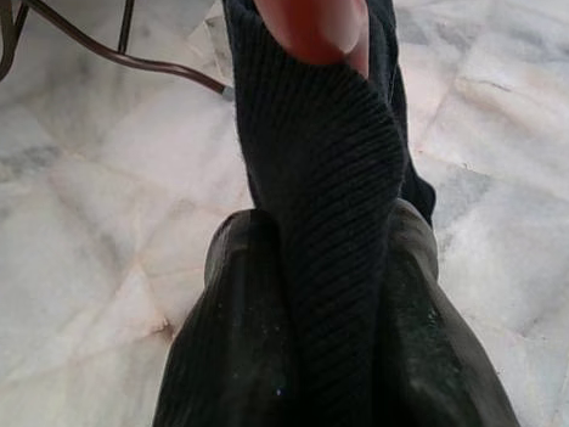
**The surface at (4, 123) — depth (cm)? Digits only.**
103.6

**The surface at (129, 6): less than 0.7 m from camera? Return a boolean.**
False

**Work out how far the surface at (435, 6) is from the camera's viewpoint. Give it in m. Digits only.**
1.015

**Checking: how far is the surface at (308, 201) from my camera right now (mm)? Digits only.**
62

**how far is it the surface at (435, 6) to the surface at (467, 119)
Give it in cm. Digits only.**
30.3

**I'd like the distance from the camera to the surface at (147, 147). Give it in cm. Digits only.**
93.5

